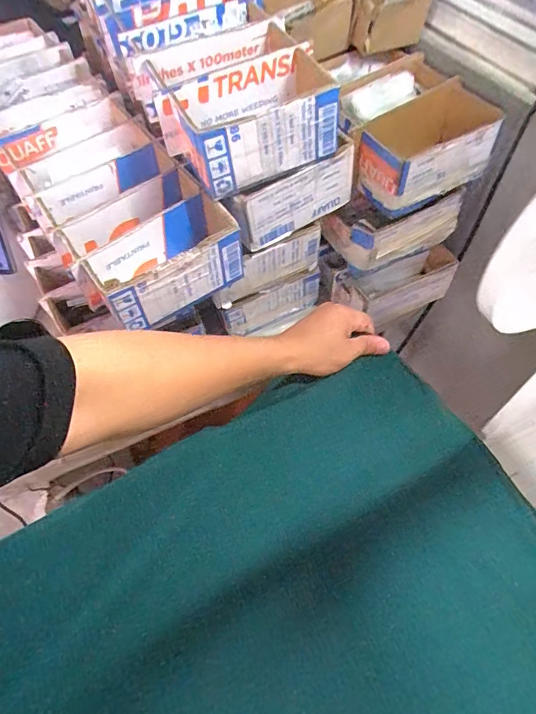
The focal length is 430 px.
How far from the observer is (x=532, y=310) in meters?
0.187

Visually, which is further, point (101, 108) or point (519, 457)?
point (101, 108)

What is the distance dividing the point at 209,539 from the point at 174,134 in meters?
0.430

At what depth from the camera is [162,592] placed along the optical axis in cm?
37.9

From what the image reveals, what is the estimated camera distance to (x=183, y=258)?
0.419m

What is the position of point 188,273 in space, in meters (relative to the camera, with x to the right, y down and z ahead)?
(-0.080, -0.085, 0.436)

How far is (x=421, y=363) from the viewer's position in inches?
28.82

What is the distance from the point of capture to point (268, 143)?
431 millimetres

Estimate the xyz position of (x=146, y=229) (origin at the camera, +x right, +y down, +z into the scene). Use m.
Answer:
(-0.126, -0.131, 0.444)

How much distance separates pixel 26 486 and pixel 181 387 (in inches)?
13.52

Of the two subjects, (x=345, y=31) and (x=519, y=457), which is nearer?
(x=519, y=457)

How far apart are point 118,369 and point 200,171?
0.756 ft

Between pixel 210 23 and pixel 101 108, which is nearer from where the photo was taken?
pixel 210 23

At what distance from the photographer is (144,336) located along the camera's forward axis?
1.173 ft

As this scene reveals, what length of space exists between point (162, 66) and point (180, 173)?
118 mm

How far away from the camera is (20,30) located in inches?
25.86

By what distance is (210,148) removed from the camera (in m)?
0.412

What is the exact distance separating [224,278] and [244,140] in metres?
0.141

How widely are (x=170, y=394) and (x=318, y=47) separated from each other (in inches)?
20.23

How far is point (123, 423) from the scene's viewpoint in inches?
13.38

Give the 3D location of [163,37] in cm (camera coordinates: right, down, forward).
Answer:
(-12.7, -38.9, 52.3)
